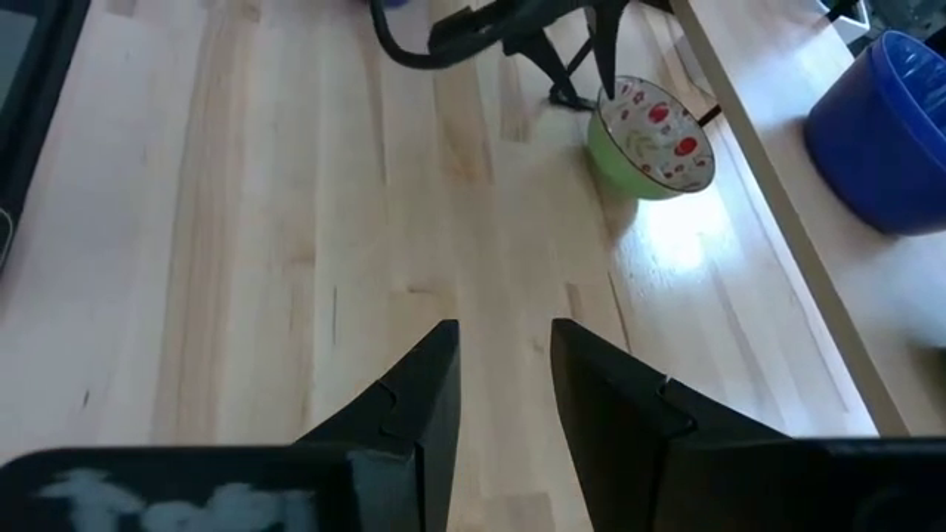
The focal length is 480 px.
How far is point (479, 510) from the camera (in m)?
0.257
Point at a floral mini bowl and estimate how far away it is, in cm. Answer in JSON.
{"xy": [648, 142], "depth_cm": 44.4}
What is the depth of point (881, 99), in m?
0.239
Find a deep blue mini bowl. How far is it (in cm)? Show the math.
Pixel: (875, 124)
Opposite edges: (875, 42), (875, 226)
Size in the image = 226 - 42 = 184 px
Actual size: about 9.8 cm
Distance = focal length * actual size / size in the image = 480 * 9.8 / 184 = 25.6 cm
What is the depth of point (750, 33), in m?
0.327
